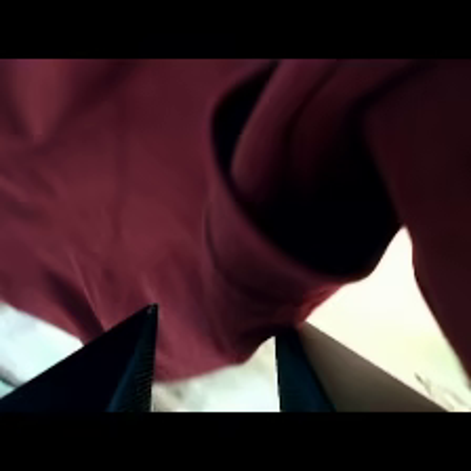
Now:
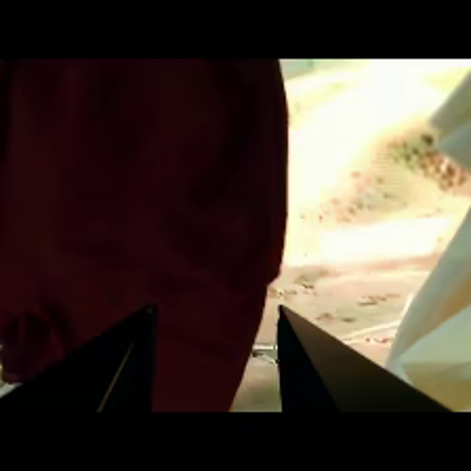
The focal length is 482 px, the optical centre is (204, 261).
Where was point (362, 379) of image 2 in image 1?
on the gripper
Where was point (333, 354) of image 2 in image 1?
on the gripper
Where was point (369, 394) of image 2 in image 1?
on the gripper
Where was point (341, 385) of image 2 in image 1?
on the gripper
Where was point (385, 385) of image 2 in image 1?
on the gripper
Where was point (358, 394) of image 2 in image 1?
on the gripper
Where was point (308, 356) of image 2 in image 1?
on the gripper
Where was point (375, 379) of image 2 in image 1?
on the gripper
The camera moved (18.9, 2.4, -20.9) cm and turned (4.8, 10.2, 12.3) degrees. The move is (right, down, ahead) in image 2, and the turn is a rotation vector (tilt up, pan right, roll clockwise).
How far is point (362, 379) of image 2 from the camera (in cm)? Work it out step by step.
In image 1: it moves with the camera, so can't triangulate
Depth: about 11.1 cm
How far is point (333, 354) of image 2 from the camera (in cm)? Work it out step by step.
In image 1: it moves with the camera, so can't triangulate
Depth: about 12.5 cm
